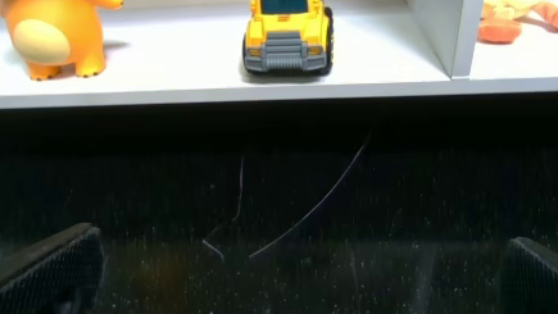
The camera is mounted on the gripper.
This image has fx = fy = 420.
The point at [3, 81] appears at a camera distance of 336mm.
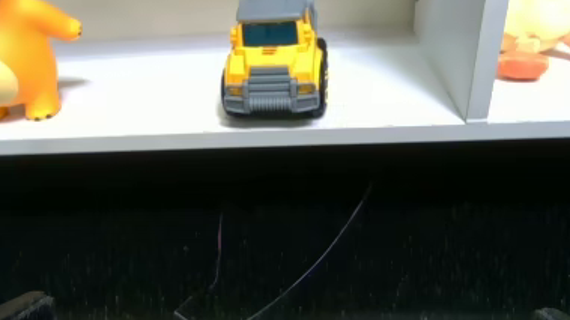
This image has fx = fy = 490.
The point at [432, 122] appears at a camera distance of 286mm.
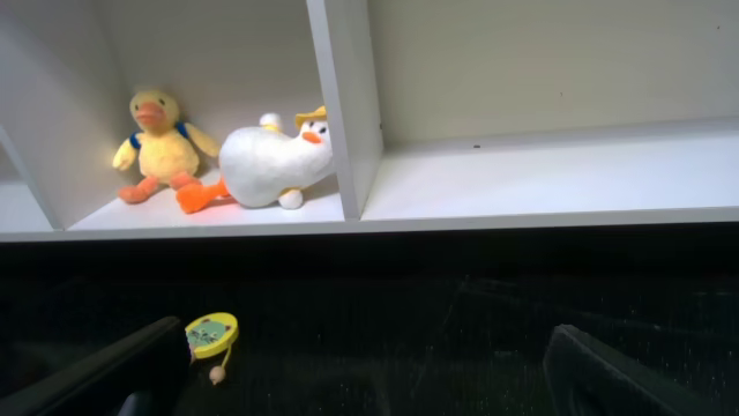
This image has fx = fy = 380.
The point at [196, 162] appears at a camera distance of 451mm.
